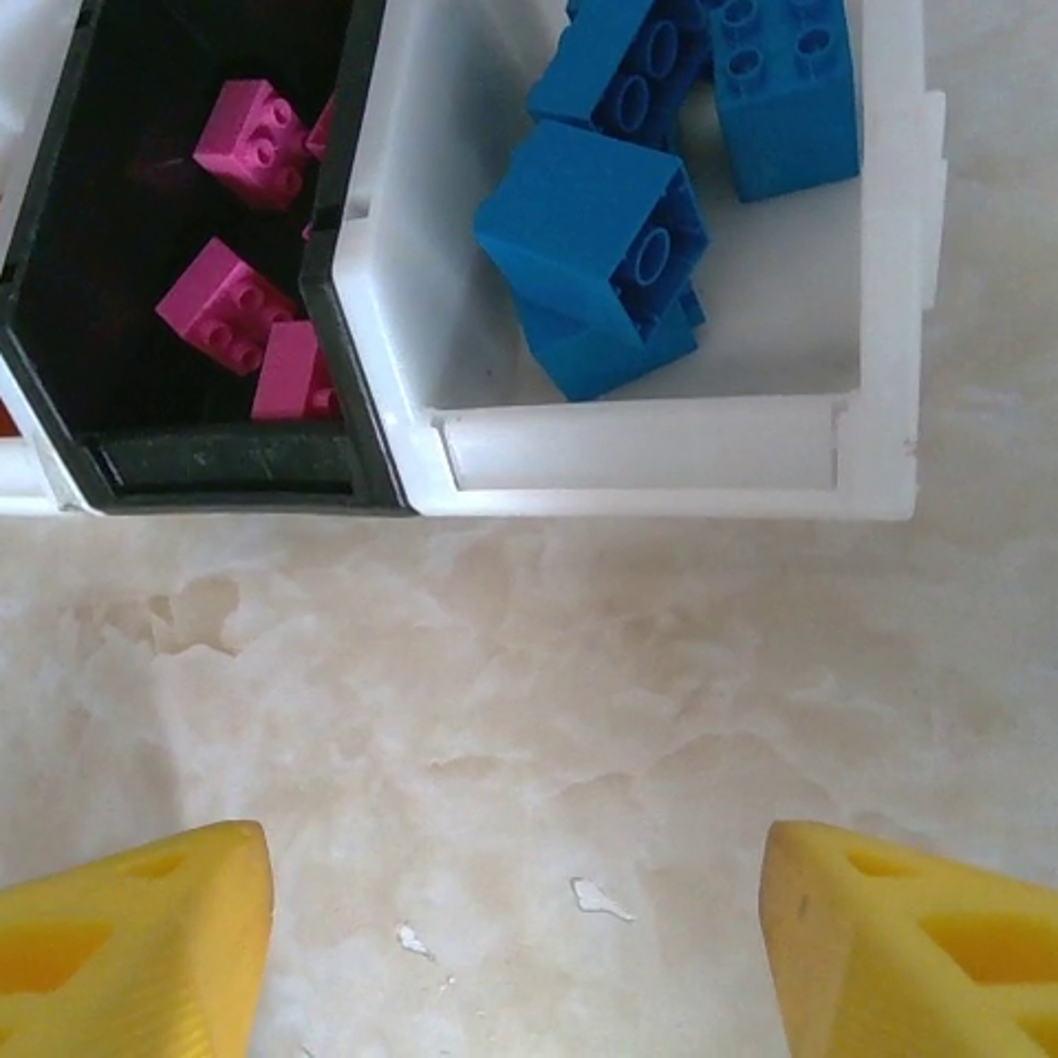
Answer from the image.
Sweeping a vertical line from the image's left edge toward its right, would it reach the pink brick near [219, 307] before the blue lego near [591, 230]?
Yes.

What sign is the pink brick near [219, 307]'s horizontal offset from centre if rightward counts as positive, negative or positive?
Negative.

